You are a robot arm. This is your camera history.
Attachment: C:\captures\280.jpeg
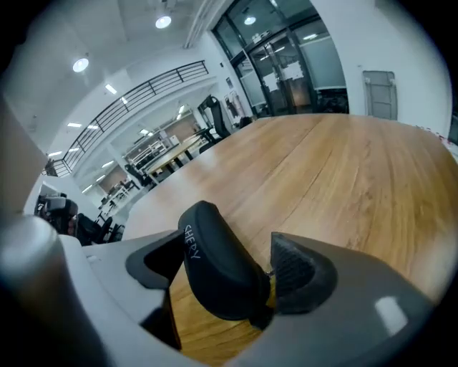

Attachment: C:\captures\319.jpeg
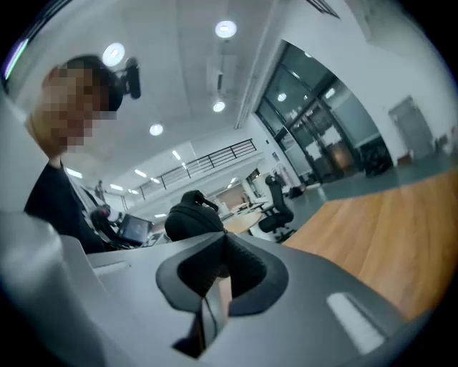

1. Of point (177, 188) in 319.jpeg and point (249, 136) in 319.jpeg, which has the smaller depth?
point (177, 188) in 319.jpeg
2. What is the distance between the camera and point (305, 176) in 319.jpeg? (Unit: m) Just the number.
3.74
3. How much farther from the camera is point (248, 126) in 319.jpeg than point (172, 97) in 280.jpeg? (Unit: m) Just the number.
1.97
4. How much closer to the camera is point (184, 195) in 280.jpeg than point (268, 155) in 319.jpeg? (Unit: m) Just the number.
4.56
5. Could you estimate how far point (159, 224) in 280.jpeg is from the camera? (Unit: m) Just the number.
0.23
